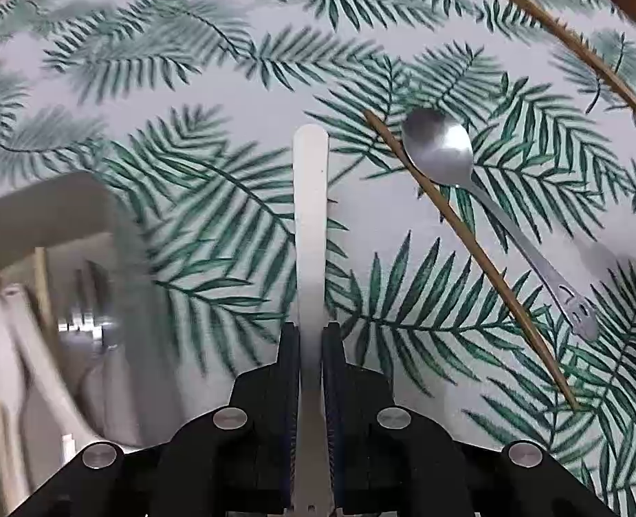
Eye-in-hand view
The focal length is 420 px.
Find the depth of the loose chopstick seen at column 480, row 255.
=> ~8.3 in.
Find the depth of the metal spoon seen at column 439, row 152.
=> ~8.7 in.
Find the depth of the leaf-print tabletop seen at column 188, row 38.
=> ~11.9 in.
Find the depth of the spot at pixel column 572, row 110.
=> ~10.2 in.
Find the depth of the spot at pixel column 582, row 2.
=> ~13.4 in.
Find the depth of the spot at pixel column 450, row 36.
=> ~11.6 in.
